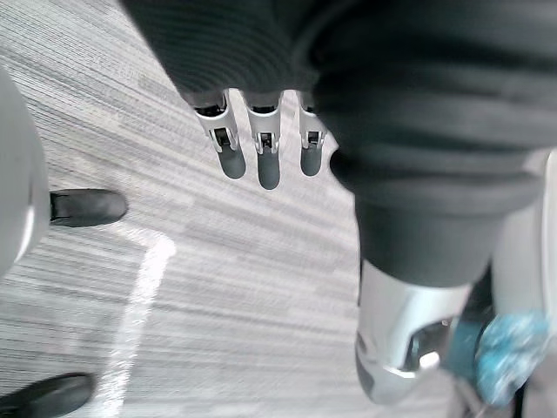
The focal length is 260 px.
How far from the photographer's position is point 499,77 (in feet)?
0.14

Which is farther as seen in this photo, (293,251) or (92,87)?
(293,251)

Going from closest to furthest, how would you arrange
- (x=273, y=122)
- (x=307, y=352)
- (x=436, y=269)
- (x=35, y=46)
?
(x=436, y=269) < (x=273, y=122) < (x=35, y=46) < (x=307, y=352)

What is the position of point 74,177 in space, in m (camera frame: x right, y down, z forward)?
(-0.378, -0.070, 0.468)

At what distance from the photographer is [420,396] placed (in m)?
0.99

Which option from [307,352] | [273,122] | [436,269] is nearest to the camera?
[436,269]

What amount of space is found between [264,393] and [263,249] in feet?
1.12

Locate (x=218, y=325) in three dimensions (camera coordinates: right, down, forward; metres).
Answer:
(-0.151, 0.238, 0.577)

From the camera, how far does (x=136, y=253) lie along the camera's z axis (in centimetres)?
51.0

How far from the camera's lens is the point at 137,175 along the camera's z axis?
20.35 inches

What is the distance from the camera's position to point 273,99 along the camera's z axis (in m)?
0.10

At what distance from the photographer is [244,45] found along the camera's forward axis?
6.2 cm

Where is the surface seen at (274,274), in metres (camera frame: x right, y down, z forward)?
(-0.030, 0.142, 0.643)

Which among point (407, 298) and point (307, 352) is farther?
point (307, 352)

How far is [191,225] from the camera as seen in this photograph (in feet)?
1.83

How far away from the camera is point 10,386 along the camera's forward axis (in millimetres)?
419

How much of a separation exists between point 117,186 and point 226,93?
500 millimetres

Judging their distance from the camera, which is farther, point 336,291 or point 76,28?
point 336,291

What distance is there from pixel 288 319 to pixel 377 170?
65.5 centimetres

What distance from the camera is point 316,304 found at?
27.49 inches

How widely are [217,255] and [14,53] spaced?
19.54 inches

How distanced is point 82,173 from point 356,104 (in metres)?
0.57

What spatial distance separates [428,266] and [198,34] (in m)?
0.08
